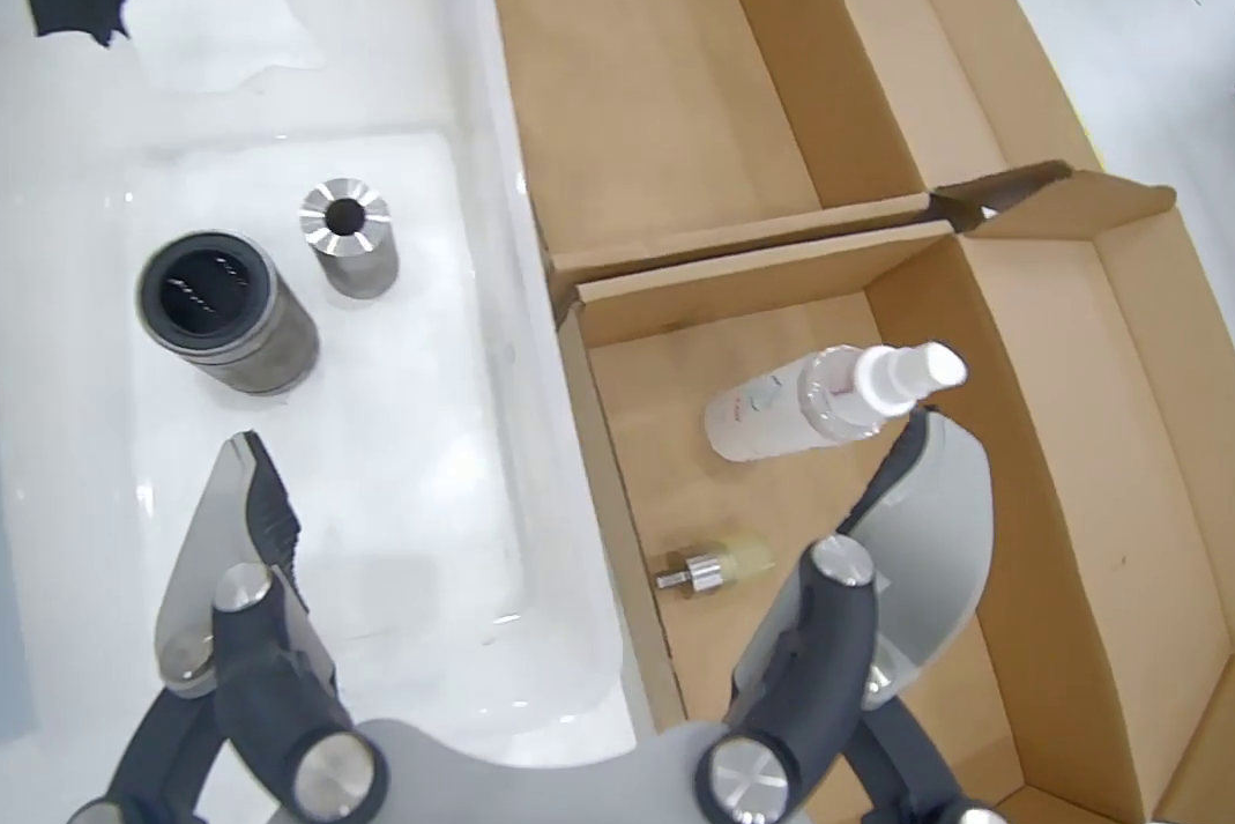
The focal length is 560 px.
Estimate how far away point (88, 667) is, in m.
0.229
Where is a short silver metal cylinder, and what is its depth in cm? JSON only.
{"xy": [341, 216], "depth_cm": 24.6}
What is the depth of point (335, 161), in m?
0.296
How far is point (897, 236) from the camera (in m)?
0.269
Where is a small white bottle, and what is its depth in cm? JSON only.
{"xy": [830, 398], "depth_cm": 20.8}
